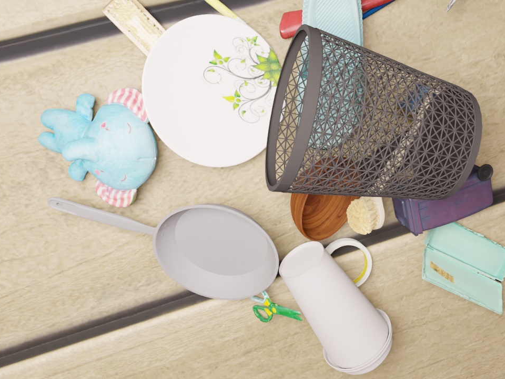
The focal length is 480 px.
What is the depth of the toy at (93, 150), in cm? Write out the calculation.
Edge pixels: (38, 141), (155, 141)
Actual size across the line of sight ≈ 17.3 cm
Size in pixels = 155 - 38 = 117 px
Depth = focal length * actual size / size in pixels = 480 * 17.3 / 117 = 71.0 cm
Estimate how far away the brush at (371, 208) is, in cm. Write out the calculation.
Edge pixels: (430, 100), (347, 220)
Actual size across the line of sight ≈ 24.3 cm
Size in pixels = sqrt((430 - 347)^2 + (220 - 100)^2) = 146 px
Depth = focal length * actual size / size in pixels = 480 * 24.3 / 146 = 79.9 cm
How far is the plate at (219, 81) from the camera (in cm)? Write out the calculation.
Edge pixels: (210, 14), (210, 166)
Actual size across the line of sight ≈ 23.8 cm
Size in pixels = 166 - 14 = 152 px
Depth = focal length * actual size / size in pixels = 480 * 23.8 / 152 = 75.2 cm
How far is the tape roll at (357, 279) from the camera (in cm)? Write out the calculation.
Edge pixels: (333, 241), (367, 279)
Actual size across the line of sight ≈ 9.2 cm
Size in pixels = sqrt((367 - 333)^2 + (279 - 241)^2) = 51 px
Depth = focal length * actual size / size in pixels = 480 * 9.2 / 51 = 86.6 cm
